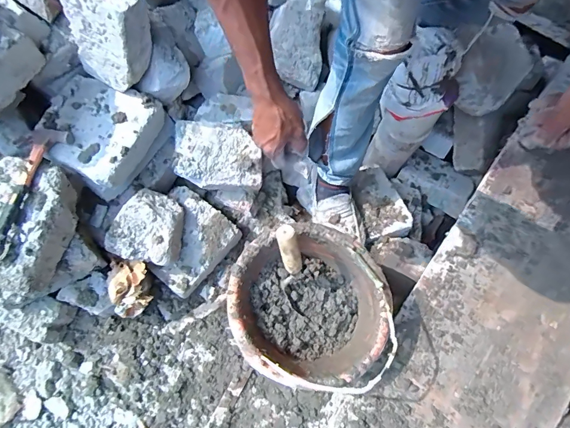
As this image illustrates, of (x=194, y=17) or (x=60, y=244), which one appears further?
(x=194, y=17)

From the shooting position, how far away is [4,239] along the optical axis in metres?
0.659

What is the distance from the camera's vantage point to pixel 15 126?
0.740 m

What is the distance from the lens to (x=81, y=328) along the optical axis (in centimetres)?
84.9

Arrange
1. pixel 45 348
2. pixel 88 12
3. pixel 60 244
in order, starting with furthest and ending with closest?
pixel 45 348 → pixel 60 244 → pixel 88 12

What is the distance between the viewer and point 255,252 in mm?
725

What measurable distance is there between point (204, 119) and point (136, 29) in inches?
9.32

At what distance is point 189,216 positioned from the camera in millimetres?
853

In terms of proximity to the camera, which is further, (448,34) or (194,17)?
(194,17)

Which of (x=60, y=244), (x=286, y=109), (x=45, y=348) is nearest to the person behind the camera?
(x=286, y=109)

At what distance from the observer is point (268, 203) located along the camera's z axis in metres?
0.954

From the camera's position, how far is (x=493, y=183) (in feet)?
2.763

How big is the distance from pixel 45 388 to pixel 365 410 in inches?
26.80

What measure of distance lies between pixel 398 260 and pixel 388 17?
539mm

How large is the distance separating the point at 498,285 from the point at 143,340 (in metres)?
0.756

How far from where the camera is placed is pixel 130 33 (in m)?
0.664

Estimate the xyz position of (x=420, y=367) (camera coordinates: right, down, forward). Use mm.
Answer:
(255, 289, 726)

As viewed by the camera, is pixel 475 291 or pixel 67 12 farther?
pixel 475 291

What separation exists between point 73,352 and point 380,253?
736 mm

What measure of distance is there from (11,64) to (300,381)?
2.442 ft

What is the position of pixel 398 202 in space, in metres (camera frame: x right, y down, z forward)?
(0.276, -0.030, 0.946)

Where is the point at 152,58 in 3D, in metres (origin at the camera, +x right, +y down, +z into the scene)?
(-0.264, -0.309, 0.756)

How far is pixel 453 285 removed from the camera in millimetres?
776
